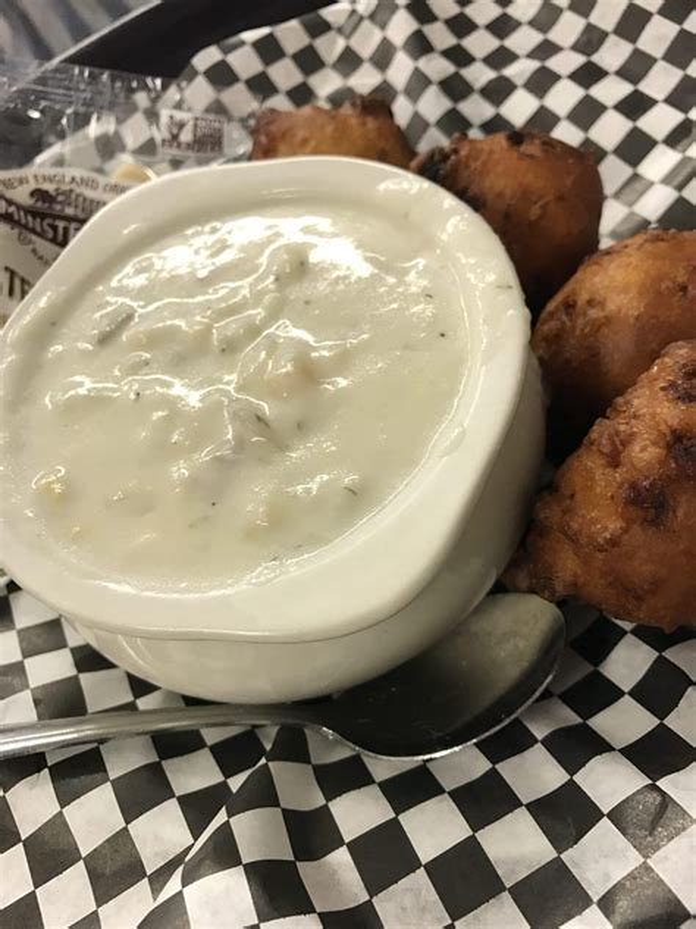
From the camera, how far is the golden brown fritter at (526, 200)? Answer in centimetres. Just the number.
35.7
